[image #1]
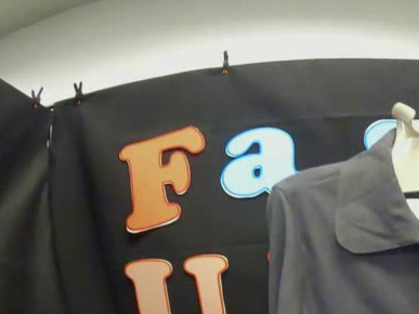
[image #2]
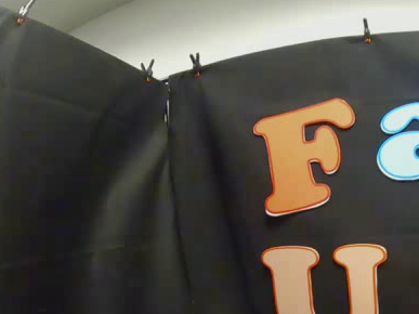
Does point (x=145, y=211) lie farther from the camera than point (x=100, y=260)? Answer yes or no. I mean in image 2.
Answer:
Yes.
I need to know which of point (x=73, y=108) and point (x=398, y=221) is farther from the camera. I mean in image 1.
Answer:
Point (x=73, y=108).
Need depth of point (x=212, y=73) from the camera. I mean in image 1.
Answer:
1185mm.
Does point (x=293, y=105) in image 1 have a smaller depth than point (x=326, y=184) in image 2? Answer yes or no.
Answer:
No.
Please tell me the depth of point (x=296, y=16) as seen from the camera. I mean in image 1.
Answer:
1310mm.
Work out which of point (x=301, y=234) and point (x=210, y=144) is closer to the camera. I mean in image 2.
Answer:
Point (x=301, y=234).
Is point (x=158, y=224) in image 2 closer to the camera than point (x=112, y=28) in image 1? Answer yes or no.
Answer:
Yes.
